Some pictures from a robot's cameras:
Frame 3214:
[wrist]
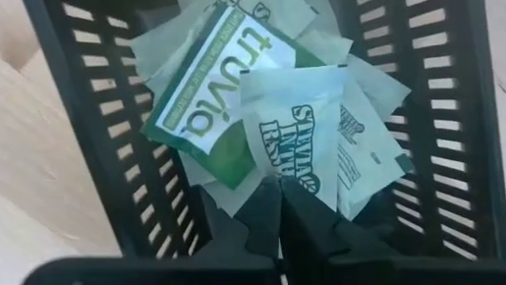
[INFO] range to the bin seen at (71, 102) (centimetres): 8.0
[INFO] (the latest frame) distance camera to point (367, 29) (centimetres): 12.6
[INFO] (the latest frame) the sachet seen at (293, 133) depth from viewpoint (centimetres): 10.1
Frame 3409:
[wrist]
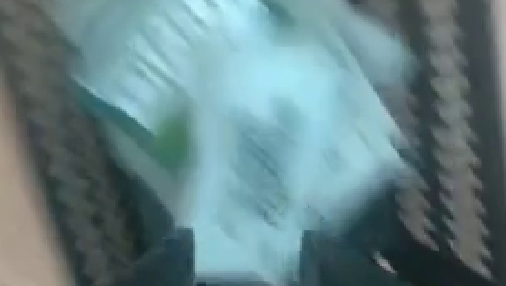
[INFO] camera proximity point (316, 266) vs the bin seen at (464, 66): point (316, 266)
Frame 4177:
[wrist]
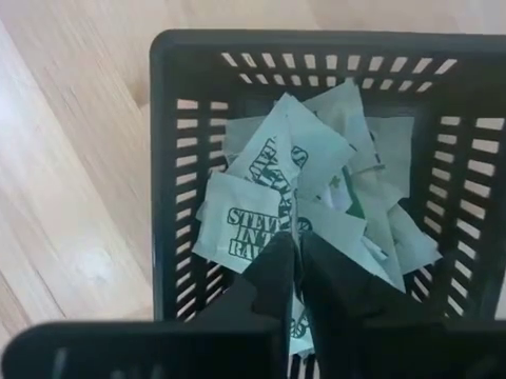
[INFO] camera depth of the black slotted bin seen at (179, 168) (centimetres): 12.7
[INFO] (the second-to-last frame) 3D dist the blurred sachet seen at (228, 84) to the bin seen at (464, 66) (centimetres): 5.8
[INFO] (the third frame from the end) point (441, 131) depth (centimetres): 10.8
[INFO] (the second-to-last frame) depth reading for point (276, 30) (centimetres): 14.9
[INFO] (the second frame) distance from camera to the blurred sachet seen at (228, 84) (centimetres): 14.7
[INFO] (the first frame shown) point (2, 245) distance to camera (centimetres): 13.9
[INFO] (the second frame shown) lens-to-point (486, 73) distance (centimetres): 14.6
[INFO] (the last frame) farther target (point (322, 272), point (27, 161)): point (27, 161)
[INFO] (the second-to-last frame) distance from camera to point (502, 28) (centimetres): 20.4
